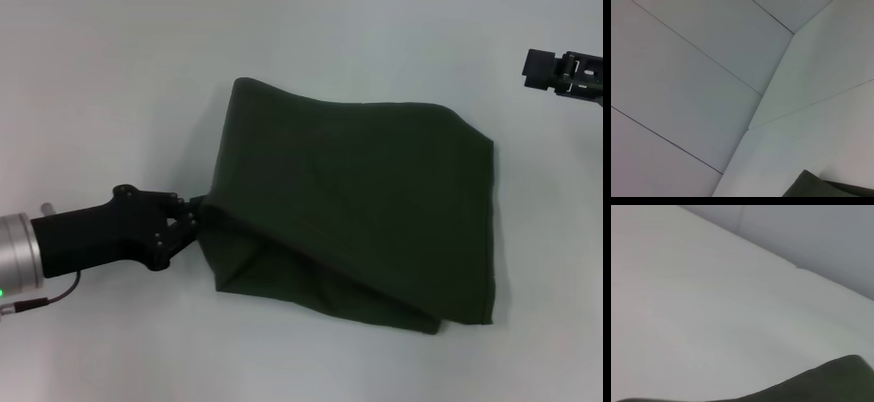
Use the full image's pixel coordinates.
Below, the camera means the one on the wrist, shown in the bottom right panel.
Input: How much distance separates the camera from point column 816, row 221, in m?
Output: Maybe 0.938 metres.
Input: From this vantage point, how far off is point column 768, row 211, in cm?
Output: Depth: 99.5 centimetres.
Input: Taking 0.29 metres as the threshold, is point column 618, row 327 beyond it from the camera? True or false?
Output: True.
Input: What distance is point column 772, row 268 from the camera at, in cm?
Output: Roughly 84.5 centimetres from the viewpoint.
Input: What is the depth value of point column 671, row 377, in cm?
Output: I'd estimate 39.7 centimetres.
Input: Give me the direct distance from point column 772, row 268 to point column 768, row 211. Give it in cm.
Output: Estimated: 19.7 centimetres.
